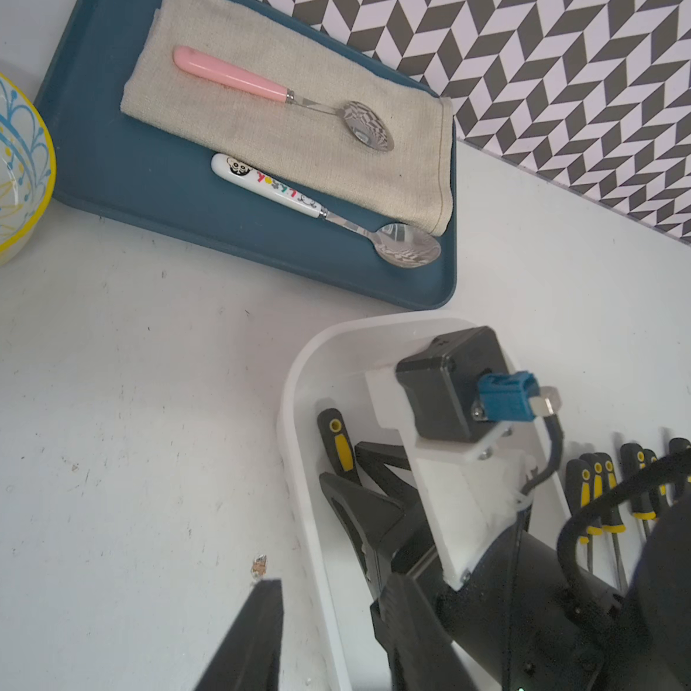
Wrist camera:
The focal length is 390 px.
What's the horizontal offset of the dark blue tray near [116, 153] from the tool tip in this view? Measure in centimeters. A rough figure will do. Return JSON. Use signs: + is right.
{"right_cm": -14}

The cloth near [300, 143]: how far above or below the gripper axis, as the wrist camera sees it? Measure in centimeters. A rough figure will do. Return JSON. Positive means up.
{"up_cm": 9}

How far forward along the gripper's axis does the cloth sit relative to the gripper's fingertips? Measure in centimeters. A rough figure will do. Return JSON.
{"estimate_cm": 30}

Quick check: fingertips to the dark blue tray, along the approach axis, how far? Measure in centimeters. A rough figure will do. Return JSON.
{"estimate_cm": 25}

